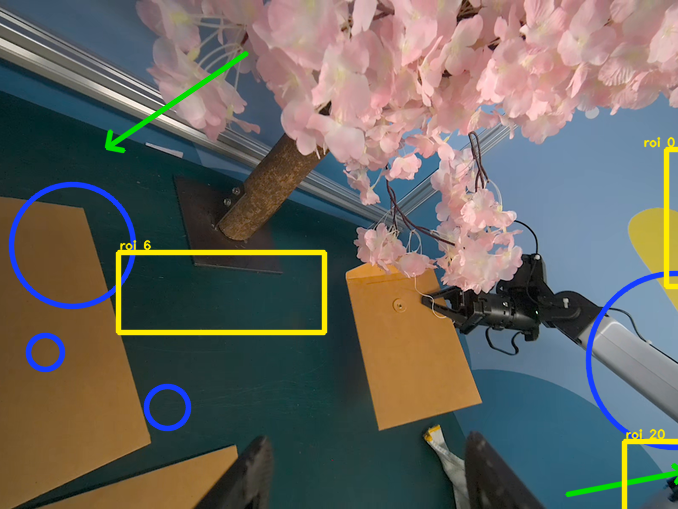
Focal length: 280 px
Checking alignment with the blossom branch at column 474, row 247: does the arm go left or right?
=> Right
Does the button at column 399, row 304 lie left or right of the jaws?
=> Right
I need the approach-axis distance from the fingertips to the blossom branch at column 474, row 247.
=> 21.7 centimetres
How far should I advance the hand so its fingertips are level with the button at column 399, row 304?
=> 35.8 centimetres
